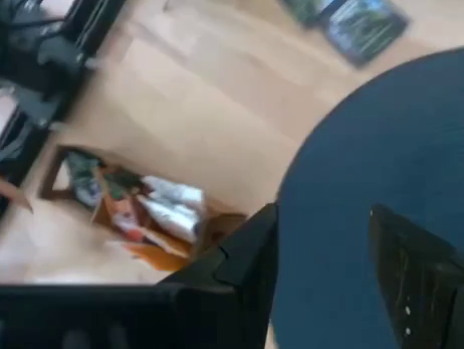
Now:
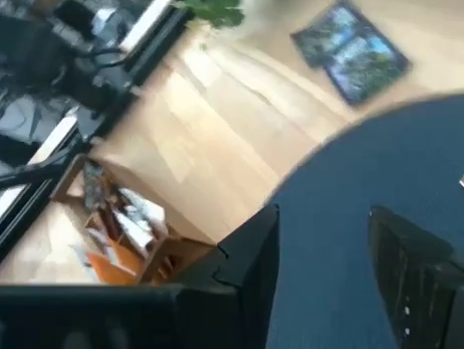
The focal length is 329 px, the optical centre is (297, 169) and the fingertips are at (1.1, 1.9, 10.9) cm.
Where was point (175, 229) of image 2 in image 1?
[212, 207]
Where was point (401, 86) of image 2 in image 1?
[402, 44]
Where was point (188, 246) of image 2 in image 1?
[230, 221]
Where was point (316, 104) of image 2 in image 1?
[318, 65]
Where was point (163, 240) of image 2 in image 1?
[207, 220]
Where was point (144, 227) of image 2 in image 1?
[184, 211]
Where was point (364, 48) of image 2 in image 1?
[358, 6]
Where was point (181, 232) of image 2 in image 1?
[218, 209]
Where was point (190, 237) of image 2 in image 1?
[228, 212]
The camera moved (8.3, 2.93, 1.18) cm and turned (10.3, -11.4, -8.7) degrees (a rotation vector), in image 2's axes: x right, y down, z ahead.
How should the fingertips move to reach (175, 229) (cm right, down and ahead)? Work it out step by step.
Match in image 1: (212, 207)
Lens distortion: small
Without the rotation = (212, 207) rotated by (-10.3, 11.4, 8.7) degrees = (268, 258)
Parallax in x = 268 - 175 = 93 px
Pixels from centre = 268 - 297 = -29 px
Depth = (focal length · move right - pixels from centre · move ahead) / parallax = (329 · 8.3 - (-29) · 1.18) / 93 = (2730.7 - (-34.22)) / 93 = 2764.92 / 93 = 29.7 cm
Right of the camera = (x - centre x) · depth / focal length = (175 - 297) · 29.7 / 329 = -11.0 cm
Down from the camera = (y - centre y) · depth / focal length = (229 - 169) · 29.7 / 329 = 5.4 cm
From the fingertips = (right, down, depth) - fingertips = (-11.0, 5.4, 29.7) - (1.1, 1.9, 10.9) = (-12.1, 3.5, 18.8) cm
Between the fingers? no
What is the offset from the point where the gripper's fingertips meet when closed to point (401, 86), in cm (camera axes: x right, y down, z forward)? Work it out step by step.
Match in image 1: (402, 44)
Lens distortion: small
Without the rotation = (402, 44) rotated by (-10.3, 11.4, 8.7) degrees = (487, 123)
Parallax in x = 487 - 401 = 86 px
Pixels from centre = 487 - 297 = 190 px
Depth = (focal length · move right - pixels from centre · move ahead) / parallax = (329 · 8.3 - 190 · 1.18) / 86 = (2730.7 - 224.2) / 86 = 2506.5 / 86 = 29.1 cm
Right of the camera = (x - centre x) · depth / focal length = (401 - 297) · 29.1 / 329 = 9.2 cm
Down from the camera = (y - centre y) · depth / focal length = (86 - 169) · 29.1 / 329 = -7.3 cm
From the fingertips = (right, down, depth) - fingertips = (9.2, -7.3, 29.1) - (1.1, 1.9, 10.9) = (8.1, -9.2, 18.2) cm
Between the fingers? no
